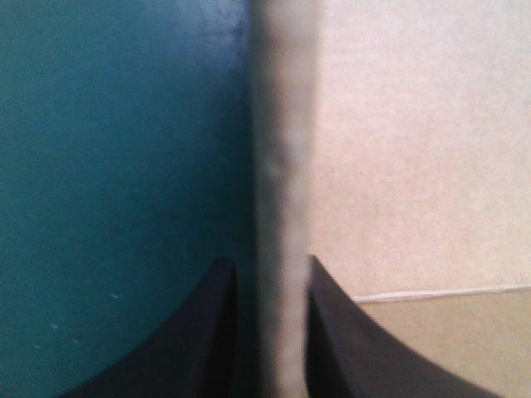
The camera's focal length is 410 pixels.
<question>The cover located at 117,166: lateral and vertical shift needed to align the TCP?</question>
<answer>For a straight-on approach to the cover located at 117,166, shift the end effector 2.3 inches left and 0.8 inches up.</answer>
